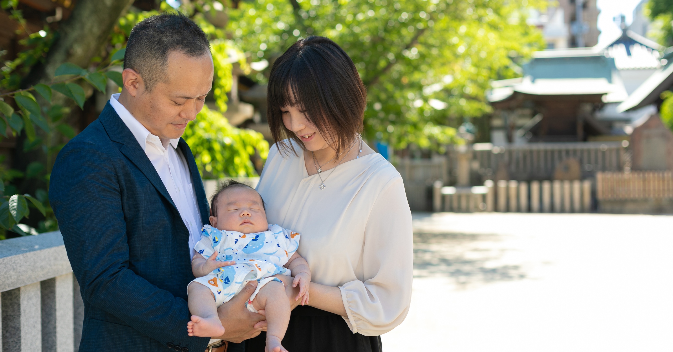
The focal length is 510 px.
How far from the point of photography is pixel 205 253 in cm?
172

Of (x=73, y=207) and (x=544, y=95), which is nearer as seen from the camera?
(x=73, y=207)

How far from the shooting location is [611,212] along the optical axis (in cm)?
1301

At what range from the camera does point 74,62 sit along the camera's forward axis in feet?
11.5

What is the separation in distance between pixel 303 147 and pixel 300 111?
0.23 m

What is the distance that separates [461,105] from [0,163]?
10.5 metres

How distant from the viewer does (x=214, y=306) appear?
1551 millimetres

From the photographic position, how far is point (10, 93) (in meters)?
2.36

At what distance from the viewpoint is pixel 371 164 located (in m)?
1.89

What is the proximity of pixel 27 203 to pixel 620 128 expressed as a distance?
74.0 feet

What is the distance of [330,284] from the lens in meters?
1.83

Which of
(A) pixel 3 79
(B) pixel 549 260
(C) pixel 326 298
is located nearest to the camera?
(C) pixel 326 298

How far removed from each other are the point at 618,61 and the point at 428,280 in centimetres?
2790

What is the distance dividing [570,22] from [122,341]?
42896 millimetres

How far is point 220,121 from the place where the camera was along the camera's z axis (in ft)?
15.6

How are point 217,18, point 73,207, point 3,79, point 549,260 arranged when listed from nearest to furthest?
1. point 73,207
2. point 3,79
3. point 217,18
4. point 549,260

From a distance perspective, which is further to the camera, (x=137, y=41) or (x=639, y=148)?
(x=639, y=148)

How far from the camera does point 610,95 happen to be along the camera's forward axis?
1719 cm

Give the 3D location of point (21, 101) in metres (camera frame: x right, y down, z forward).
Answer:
(-1.43, -0.34, 2.33)

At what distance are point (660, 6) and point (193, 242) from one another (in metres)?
31.4

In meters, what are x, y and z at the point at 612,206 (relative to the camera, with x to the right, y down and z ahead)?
(7.06, 0.77, 13.09)

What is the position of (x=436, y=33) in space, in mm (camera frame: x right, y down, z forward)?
(1904, -2734, 9797)
